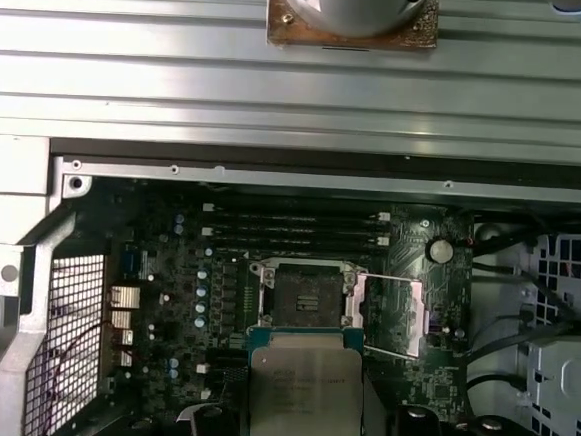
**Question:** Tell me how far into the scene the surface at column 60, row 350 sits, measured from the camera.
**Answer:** Approx. 9.2in.

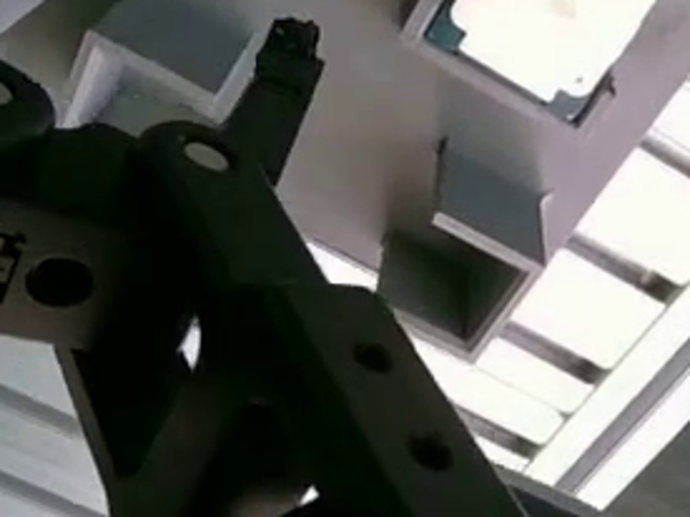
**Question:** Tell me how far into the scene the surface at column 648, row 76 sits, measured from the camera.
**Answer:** Approx. 10.5in.

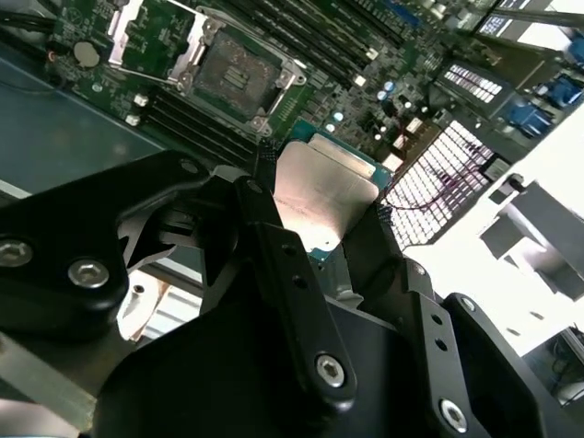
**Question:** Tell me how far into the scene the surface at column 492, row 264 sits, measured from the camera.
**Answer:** Approx. 17.5in.

